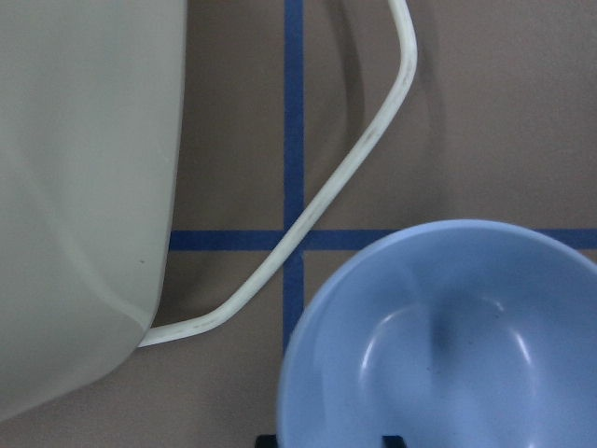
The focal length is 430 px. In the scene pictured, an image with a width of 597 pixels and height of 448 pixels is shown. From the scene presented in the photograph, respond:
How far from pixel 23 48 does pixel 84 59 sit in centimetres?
2.5

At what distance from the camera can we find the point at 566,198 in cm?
21.1

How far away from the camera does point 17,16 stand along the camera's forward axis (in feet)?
0.285

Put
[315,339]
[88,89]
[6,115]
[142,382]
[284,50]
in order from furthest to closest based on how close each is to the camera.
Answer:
[284,50] > [142,382] > [315,339] > [88,89] > [6,115]

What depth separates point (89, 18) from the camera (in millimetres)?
115

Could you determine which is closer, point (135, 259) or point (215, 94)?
point (135, 259)

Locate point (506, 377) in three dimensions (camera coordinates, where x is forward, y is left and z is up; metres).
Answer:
(0.194, -0.093, -0.068)

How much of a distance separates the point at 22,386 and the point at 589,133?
0.256 m

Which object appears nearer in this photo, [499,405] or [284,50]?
[499,405]

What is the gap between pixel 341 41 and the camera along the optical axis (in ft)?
0.740

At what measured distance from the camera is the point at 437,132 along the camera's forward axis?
0.714 feet

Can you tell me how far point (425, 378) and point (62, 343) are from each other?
15.0 cm

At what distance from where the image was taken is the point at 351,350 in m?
0.194

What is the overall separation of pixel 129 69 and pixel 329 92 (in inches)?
4.30

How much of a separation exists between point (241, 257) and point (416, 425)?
0.111 meters

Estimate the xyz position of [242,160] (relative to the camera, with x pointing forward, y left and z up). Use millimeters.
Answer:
(219, 28, 33)

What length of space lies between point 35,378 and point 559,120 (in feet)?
0.801

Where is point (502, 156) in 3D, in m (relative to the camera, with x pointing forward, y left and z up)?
(0.215, -0.101, 0.035)

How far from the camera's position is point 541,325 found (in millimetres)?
188

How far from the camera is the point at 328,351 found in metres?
0.188

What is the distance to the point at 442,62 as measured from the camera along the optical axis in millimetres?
223

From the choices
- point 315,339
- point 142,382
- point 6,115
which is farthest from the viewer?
point 142,382

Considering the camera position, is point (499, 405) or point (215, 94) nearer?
point (499, 405)
